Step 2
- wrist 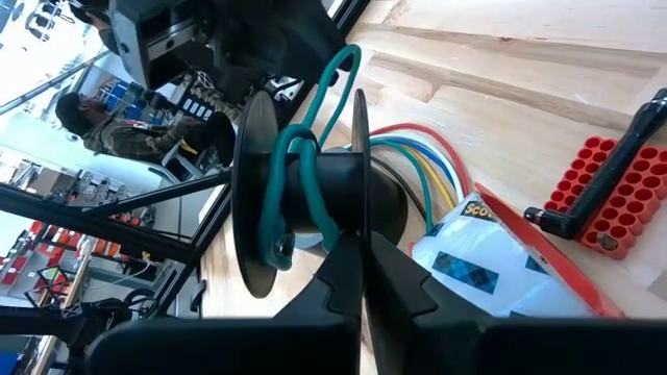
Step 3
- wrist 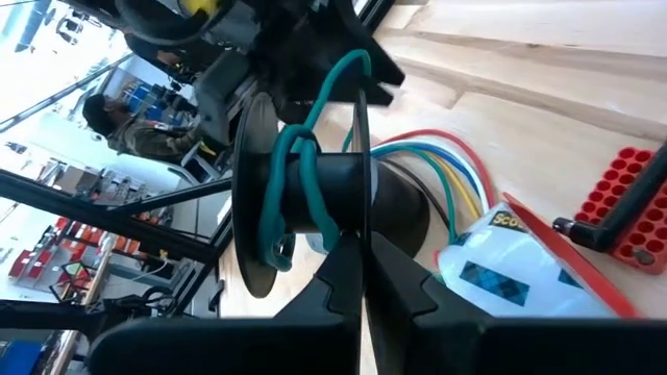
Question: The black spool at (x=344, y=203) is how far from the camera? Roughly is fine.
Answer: 11 centimeters

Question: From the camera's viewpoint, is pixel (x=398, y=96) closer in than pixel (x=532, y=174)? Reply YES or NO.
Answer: NO

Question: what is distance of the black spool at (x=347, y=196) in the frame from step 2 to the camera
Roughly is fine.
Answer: 11 centimeters

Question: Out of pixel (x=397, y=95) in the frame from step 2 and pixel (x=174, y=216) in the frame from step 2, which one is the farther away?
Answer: pixel (x=174, y=216) in the frame from step 2

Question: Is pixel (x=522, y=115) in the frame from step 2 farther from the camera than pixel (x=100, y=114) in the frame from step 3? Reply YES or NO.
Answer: NO

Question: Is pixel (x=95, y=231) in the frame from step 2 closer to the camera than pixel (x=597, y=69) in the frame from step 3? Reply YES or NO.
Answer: NO

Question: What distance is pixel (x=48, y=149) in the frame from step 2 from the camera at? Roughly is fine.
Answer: 398 centimeters

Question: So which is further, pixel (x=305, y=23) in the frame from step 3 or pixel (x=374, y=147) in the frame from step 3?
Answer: pixel (x=374, y=147) in the frame from step 3

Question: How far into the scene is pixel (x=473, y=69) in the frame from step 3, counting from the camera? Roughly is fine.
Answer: 37 centimeters

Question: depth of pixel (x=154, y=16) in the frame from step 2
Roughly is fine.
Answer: 16 centimeters

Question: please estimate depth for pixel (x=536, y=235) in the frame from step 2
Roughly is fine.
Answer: 20 centimeters

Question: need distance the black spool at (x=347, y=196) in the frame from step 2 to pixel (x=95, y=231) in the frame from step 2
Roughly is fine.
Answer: 68 centimeters

